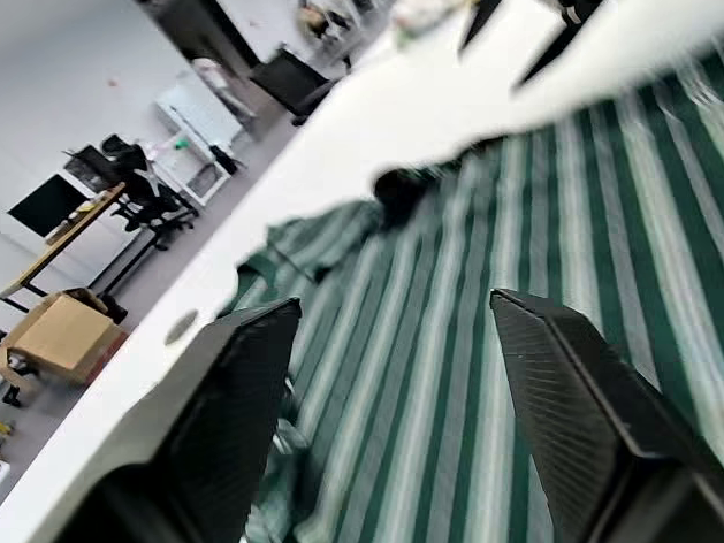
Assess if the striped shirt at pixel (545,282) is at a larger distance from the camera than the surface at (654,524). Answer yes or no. yes
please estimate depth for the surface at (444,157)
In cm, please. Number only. 36.8
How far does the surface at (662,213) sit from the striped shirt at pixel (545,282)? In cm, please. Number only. 7.1
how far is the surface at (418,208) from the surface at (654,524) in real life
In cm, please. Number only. 30.1
